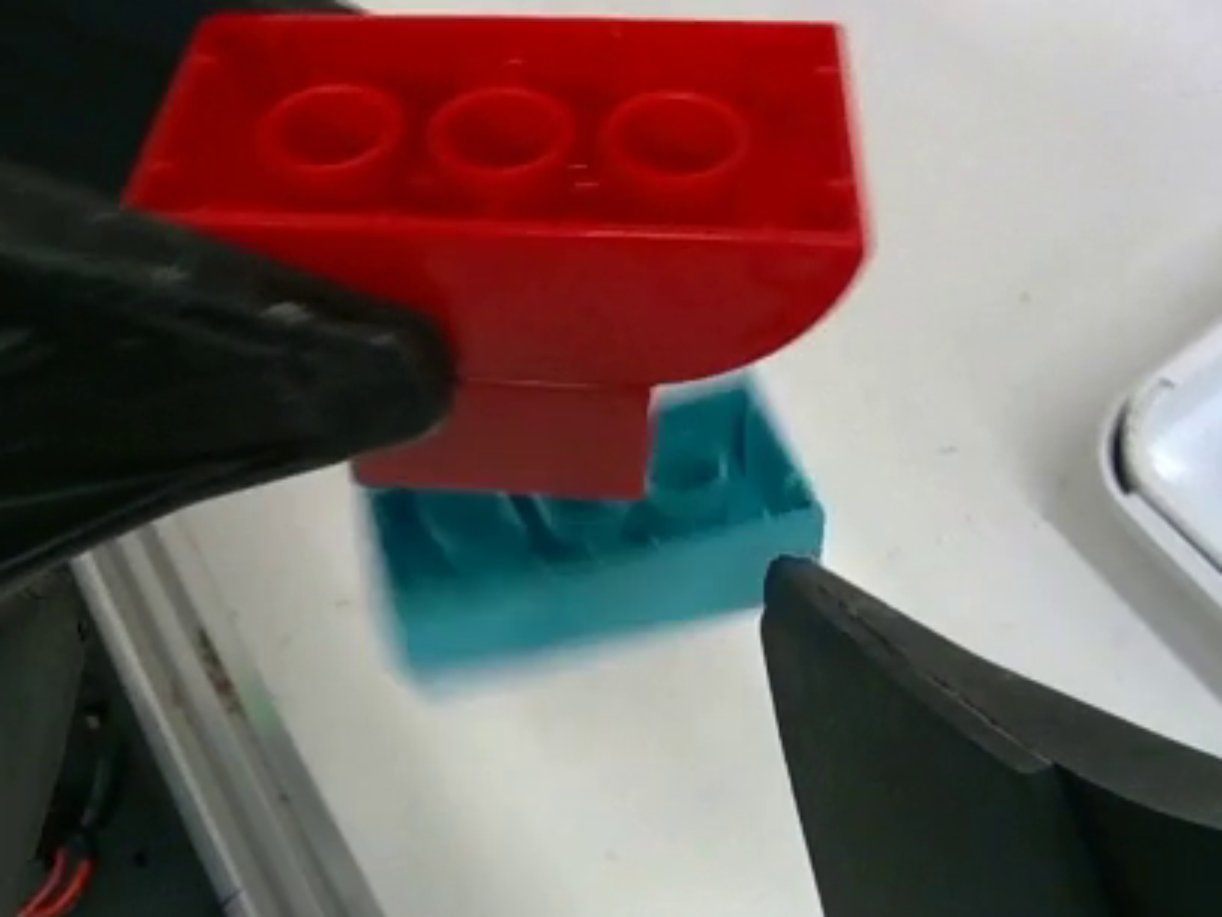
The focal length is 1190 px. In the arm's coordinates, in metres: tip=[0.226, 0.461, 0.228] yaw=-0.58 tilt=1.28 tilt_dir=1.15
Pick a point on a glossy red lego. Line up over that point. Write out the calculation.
Glossy red lego: pixel (618, 202)
Where the gripper would land: (419, 590)
Offset right in the image ≈ 0.044 m
Offset up in the image ≈ 0.020 m
Image right, in the arm's axes = (cos(yaw), sin(yaw)) = (cos(-0.58), sin(-0.58)) = (0.836, -0.548)
Image up, in the arm's axes = (-sin(yaw), cos(yaw)) = (0.548, 0.836)
Move = offset right * image right + offset up * image up = 0.044 * (0.836, -0.548) + 0.020 * (0.548, 0.836) = (0.048, -0.007) m
Target = tip + move = (0.226, 0.461) + (0.048, -0.007) = (0.274, 0.454) m
Length of the move = sqrt(0.048^2 + (-0.007)^2) = 0.049 m
Already lined up (within 0.02 m)? 0.049 >= 0.02, so no
